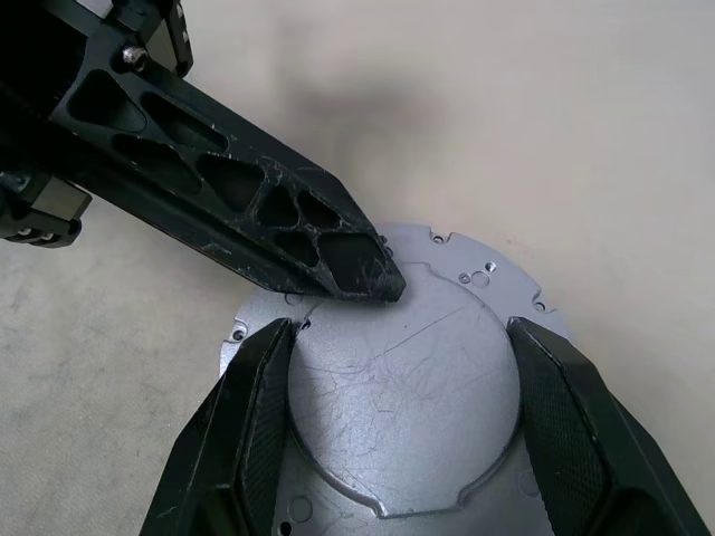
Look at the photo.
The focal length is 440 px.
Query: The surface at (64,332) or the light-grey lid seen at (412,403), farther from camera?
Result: The surface at (64,332).
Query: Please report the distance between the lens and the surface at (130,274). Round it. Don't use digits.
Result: Fourteen centimetres.
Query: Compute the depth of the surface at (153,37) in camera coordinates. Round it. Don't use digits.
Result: Nine centimetres.
